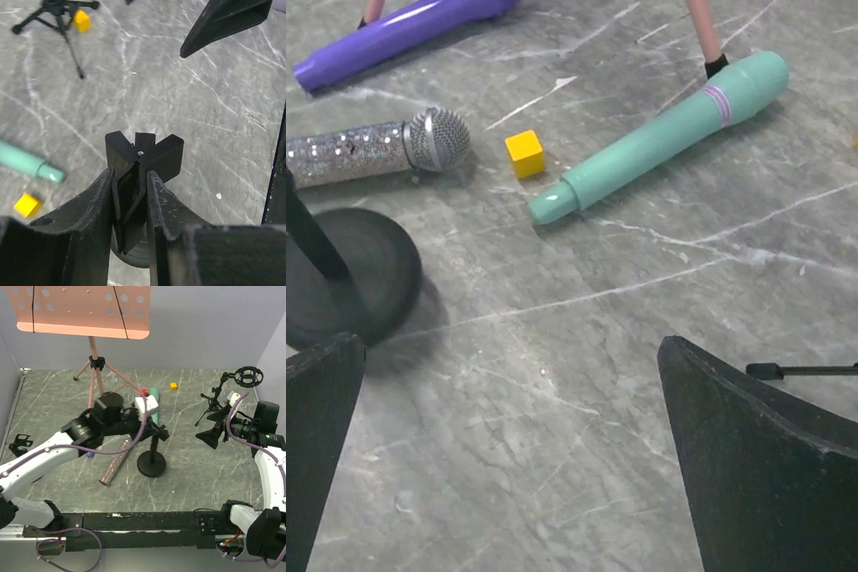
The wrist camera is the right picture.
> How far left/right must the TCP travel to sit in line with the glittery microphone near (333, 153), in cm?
Close to 15.1 cm to the left.
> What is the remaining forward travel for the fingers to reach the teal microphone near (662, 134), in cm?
About 26.4 cm, forward only.
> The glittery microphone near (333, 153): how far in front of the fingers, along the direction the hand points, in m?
0.266 m forward.
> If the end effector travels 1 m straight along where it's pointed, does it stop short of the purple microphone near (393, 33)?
No
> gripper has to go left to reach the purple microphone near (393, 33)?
Yes
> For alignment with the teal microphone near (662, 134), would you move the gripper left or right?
Going by the photo, right.
